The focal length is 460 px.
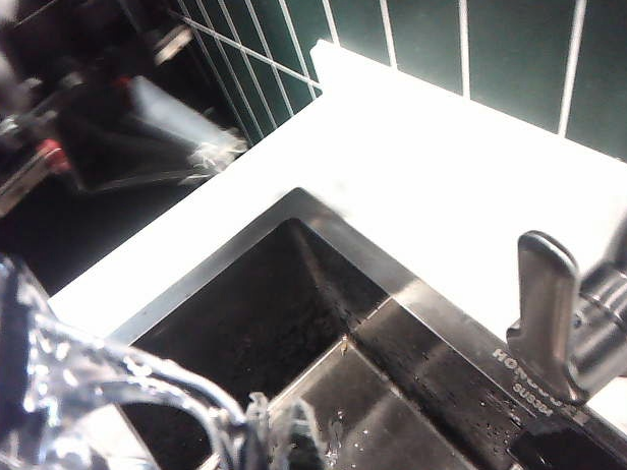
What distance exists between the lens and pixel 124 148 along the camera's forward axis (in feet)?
0.842

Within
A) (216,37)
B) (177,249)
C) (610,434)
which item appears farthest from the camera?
(216,37)

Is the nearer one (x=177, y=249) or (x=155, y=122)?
(x=155, y=122)

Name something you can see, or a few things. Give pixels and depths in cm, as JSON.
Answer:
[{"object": "faucet lever", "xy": [547, 296], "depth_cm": 15.7}]

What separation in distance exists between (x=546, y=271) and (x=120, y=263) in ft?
1.246

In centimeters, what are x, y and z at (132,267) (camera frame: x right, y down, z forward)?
(-16.3, 2.9, 42.3)

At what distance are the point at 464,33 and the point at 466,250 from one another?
14.9 cm

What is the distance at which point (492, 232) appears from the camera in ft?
1.101

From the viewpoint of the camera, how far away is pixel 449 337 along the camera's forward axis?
0.295 meters

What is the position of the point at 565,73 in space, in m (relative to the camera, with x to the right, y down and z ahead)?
(0.147, -0.094, 0.268)

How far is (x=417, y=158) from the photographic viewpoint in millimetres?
405

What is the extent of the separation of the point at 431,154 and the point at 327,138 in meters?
0.106

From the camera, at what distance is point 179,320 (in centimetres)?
38.3

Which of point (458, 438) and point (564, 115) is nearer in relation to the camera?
point (564, 115)

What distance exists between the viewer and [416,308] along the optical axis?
1.028ft

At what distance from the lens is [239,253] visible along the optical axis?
0.390 m

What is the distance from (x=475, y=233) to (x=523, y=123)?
0.083 m

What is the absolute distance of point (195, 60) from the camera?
819 millimetres
